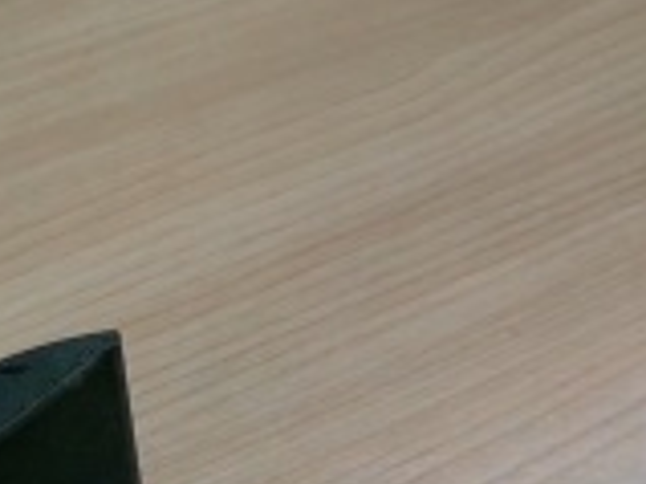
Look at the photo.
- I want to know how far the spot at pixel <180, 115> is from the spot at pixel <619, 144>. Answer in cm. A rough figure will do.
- approximately 8 centimeters
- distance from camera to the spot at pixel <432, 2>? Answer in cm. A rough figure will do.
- approximately 18 centimeters
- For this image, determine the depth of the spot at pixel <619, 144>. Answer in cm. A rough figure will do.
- approximately 13 centimeters
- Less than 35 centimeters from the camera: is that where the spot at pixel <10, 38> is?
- yep
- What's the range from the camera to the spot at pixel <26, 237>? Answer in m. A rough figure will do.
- approximately 0.16 meters
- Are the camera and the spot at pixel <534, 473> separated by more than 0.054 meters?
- yep
